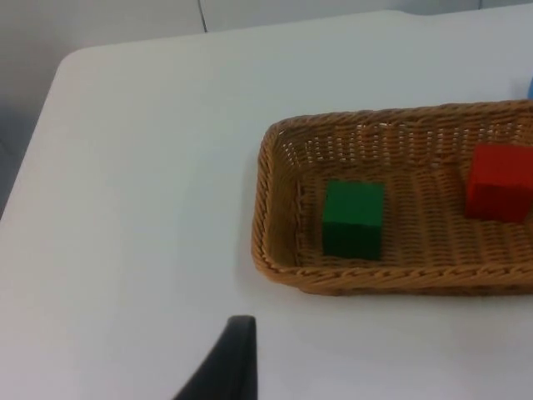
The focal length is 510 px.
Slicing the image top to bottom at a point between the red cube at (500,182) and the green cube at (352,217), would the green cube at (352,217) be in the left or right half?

Left.

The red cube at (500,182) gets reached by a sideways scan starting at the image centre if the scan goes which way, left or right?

Right.

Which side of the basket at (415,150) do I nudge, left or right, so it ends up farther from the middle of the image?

Left.

